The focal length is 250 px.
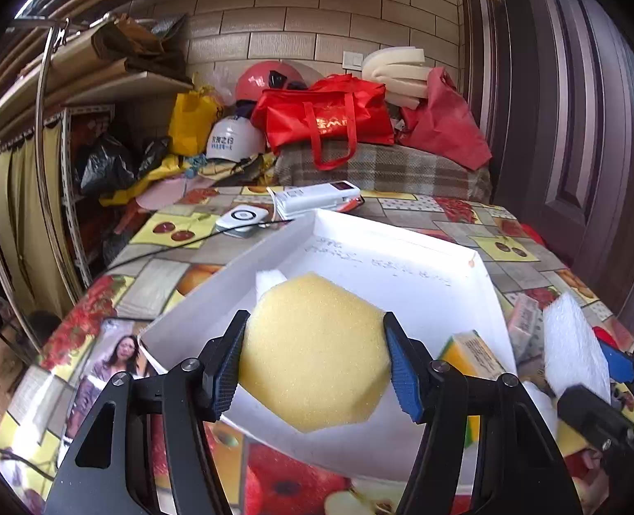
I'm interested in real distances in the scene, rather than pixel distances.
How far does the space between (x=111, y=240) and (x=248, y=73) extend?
0.76 meters

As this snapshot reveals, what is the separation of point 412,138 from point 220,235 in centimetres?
70.4

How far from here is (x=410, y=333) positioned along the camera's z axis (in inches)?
8.63

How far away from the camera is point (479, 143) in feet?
2.08

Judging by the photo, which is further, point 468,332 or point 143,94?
point 143,94

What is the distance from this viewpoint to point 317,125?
24.92 inches

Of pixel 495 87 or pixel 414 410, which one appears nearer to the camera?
pixel 414 410

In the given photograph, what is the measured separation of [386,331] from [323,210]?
0.29 metres

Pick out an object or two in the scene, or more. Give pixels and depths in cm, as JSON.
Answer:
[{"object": "yellow sponge", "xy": [315, 353], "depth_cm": 8.9}, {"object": "shallow white box", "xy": [399, 271], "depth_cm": 31.5}]

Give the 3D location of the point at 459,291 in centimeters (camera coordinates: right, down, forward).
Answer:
(18.2, 4.3, 28.4)

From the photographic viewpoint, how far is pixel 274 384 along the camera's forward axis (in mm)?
84

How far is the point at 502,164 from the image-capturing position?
27.02 inches

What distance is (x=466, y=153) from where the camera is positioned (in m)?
0.65

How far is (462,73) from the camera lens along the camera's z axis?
0.79 meters

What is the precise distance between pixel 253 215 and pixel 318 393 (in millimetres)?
361

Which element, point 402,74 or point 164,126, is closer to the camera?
point 402,74

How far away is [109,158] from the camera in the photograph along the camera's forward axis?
0.59 m

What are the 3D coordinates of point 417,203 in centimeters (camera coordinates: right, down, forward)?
(23.8, -12.8, 56.0)
